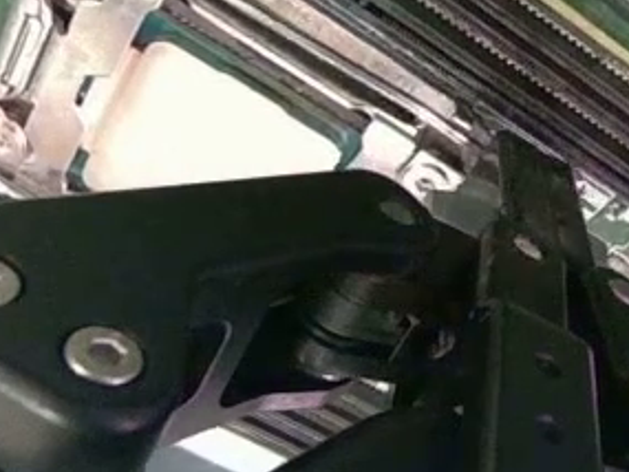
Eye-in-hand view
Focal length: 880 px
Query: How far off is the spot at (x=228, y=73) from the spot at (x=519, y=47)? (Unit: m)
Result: approx. 0.051 m
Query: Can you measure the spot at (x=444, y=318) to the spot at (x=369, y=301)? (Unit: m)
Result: approx. 0.012 m
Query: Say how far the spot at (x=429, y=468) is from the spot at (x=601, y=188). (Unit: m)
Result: approx. 0.099 m
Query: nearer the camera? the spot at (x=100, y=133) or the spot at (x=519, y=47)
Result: the spot at (x=519, y=47)
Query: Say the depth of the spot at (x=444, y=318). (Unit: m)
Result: approx. 0.116 m
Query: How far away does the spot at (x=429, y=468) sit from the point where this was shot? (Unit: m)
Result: approx. 0.079 m
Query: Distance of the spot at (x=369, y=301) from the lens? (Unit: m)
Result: approx. 0.111 m
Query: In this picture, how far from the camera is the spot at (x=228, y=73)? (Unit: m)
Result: approx. 0.158 m
